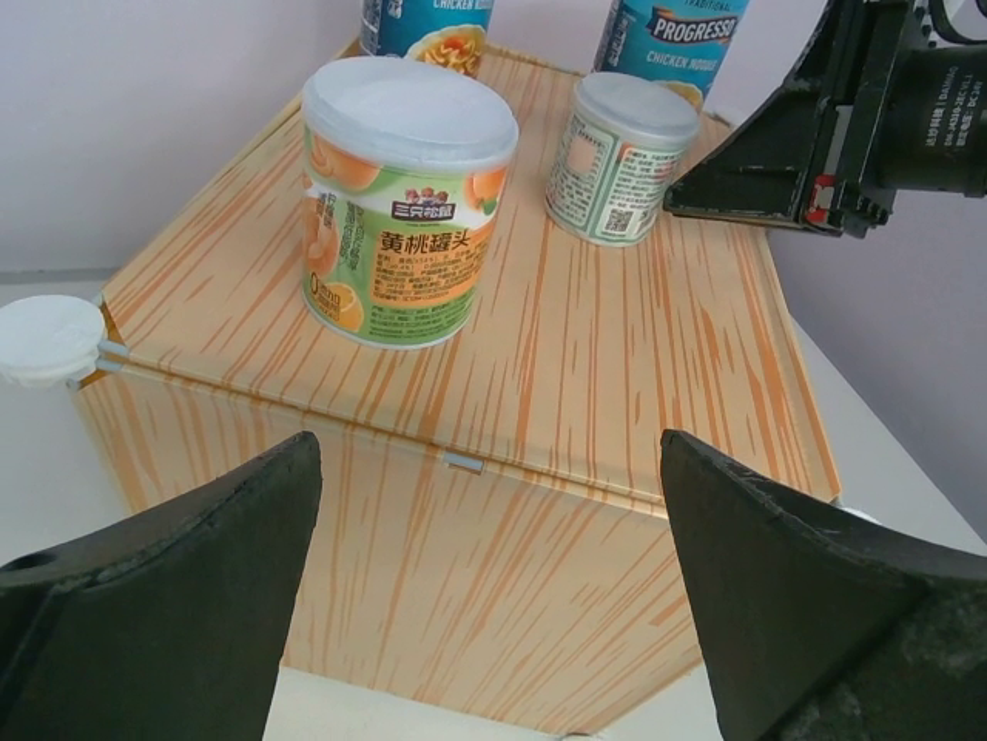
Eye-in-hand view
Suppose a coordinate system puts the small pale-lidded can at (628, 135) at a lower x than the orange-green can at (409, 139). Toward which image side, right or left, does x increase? left
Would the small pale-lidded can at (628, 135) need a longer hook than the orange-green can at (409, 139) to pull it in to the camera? yes
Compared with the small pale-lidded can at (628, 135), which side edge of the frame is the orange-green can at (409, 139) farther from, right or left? right
